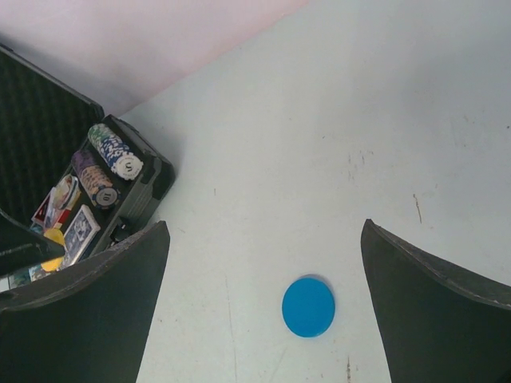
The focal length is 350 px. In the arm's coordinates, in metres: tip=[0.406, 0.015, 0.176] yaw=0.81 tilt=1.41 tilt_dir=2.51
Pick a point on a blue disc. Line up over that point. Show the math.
Blue disc: pixel (307, 298)
Going straight down, the gripper lands at: (389, 291)
Offset right in the image ≈ -0.071 m
Offset up in the image ≈ 0.000 m
Image right, in the arm's axes = (cos(yaw), sin(yaw)) = (cos(0.81), sin(0.81)) = (0.689, 0.724)
Image up, in the arm's axes = (-sin(yaw), cos(yaw)) = (-0.724, 0.689)
Move = offset right × image right + offset up × image up = -0.071 × (0.689, 0.724) + 0.000 × (-0.724, 0.689) = (-0.049, -0.051) m
Target = tip + move = (0.406, 0.015) + (-0.049, -0.051) = (0.357, -0.036) m
Length of the move = √((-0.049)² + (-0.051)²) = 0.071 m
Lined up to begin with (within 0.02 m)? 0.071 ≥ 0.02, so no
